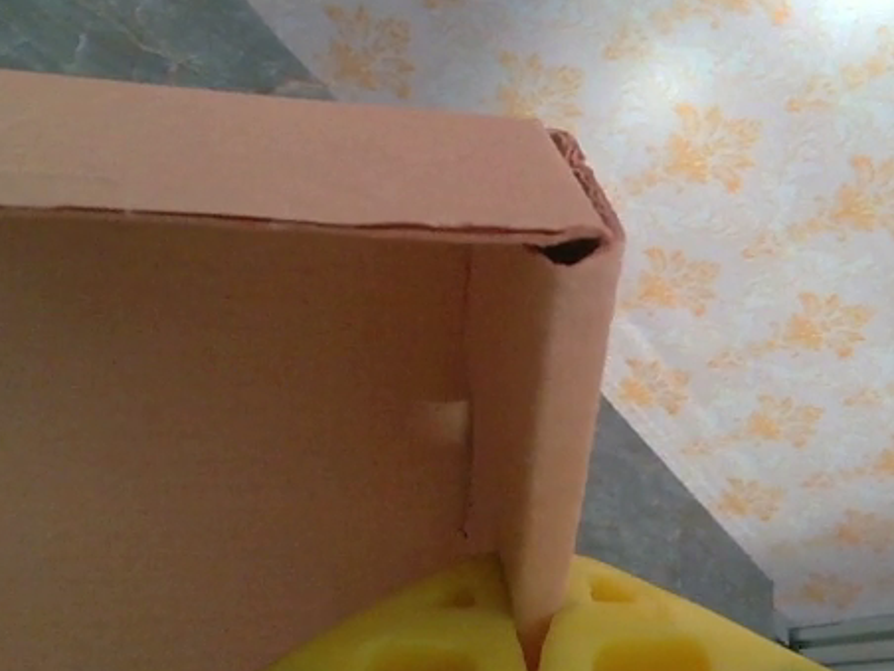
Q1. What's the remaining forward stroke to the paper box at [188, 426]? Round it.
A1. About 3 cm along the axis.

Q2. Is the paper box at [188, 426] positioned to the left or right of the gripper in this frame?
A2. Left for the paper box at [188, 426].

